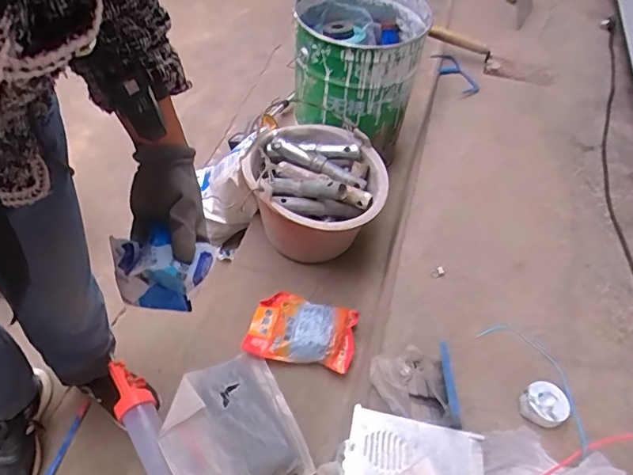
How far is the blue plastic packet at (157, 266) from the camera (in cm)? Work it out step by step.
Edges: (112, 257), (215, 257)
Real size ≈ 11.1 cm
Apparent size = 215 - 112 = 103 px
Focal length ≈ 500 px
Distance from the camera = focal length · real size / apparent size = 500 · 11.1 / 103 = 53.9 cm
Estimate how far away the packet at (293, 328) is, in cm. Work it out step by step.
Edges: (251, 318), (354, 346)
Real size ≈ 20.6 cm
Apparent size = √((354 - 251)² + (346 - 318)²) = 107 px
Distance from the camera = focal length · real size / apparent size = 500 · 20.6 / 107 = 96.3 cm
